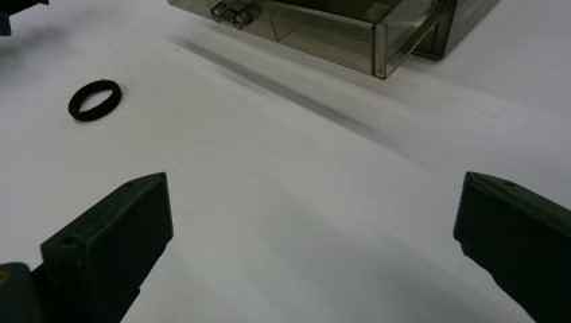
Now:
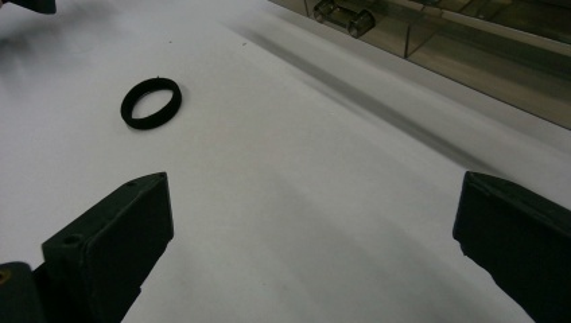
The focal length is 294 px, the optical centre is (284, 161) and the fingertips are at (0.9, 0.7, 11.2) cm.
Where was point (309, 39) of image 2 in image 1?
[228, 42]
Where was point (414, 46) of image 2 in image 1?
[284, 32]
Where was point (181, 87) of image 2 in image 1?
[121, 86]
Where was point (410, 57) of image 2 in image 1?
[281, 41]
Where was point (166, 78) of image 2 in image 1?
[108, 80]
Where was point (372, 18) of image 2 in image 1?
[249, 14]
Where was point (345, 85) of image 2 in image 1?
[251, 72]
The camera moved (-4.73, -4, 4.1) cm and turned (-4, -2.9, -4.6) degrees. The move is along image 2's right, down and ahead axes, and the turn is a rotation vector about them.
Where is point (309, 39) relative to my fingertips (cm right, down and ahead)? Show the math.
In image 1: (228, 42)
Lens distortion: small
Corrected for the turn = (228, 42) rotated by (4, 2.9, 4.6) degrees = (252, 15)
Shift in x = 252 - 309 = -57 px
Pixels from centre = 252 - 284 = -32 px
Depth = (focal length · move right - pixels from centre · move ahead) / shift = (294 · (-4.73) - (-32) · 4.1) / (-57) = (-1390.62 - (-131.2)) / (-57) = -1259.42 / (-57) = 22.1 cm
Right of the camera = (x - centre x) · depth / focal length = (309 - 284) · 22.1 / 294 = 1.9 cm
Down from the camera = (y - centre y) · depth / focal length = (39 - 161) · 22.1 / 294 = -9.2 cm
Offset = (right, down, depth) - fingertips = (1.9, -9.2, 22.1) - (0.9, 0.7, 11.2) = (1.0, -9.9, 10.9) cm
Between the fingers? no
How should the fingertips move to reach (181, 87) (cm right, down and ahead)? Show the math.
In image 1: (121, 86)
Lens distortion: small
Corrected for the turn = (121, 86) rotated by (4, 2.9, 4.6) degrees = (144, 54)
Shift in x = 144 - 181 = -37 px
Pixels from centre = 144 - 284 = -140 px
Depth = (focal length · move right - pixels from centre · move ahead) / shift = (294 · (-4.73) - (-140) · 4.1) / (-37) = (-1390.62 - (-574)) / (-37) = -816.62 / (-37) = 22.1 cm
Right of the camera = (x - centre x) · depth / focal length = (181 - 284) · 22.1 / 294 = -7.7 cm
Down from the camera = (y - centre y) · depth / focal length = (87 - 161) · 22.1 / 294 = -5.6 cm
Offset = (right, down, depth) - fingertips = (-7.7, -5.6, 22.1) - (0.9, 0.7, 11.2) = (-8.6, -6.3, 10.9) cm
Between the fingers? no
